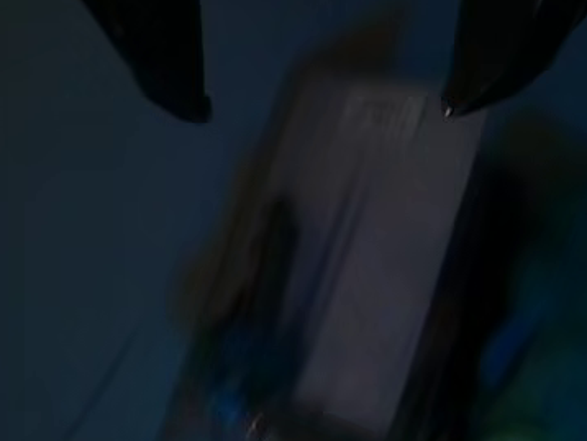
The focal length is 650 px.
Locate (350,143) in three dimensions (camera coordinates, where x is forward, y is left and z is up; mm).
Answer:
(186, -16, 22)

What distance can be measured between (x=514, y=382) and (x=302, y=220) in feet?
0.241

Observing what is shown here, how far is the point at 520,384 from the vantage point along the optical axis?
0.183 m

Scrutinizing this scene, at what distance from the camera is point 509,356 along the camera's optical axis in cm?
18.5

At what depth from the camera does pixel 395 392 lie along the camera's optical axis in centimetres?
17.5

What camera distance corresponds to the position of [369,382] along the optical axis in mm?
177

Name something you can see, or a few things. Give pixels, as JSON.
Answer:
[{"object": "pale tag", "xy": [379, 258]}]

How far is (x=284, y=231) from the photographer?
184 mm

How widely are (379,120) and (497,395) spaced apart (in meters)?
0.083

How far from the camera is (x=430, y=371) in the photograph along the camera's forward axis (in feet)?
0.585

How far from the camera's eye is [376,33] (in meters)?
0.188

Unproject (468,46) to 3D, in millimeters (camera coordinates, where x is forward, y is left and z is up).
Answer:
(101, -27, 27)

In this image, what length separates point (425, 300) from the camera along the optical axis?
175 mm

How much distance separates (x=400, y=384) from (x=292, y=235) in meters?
0.049

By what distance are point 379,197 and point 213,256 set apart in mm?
49
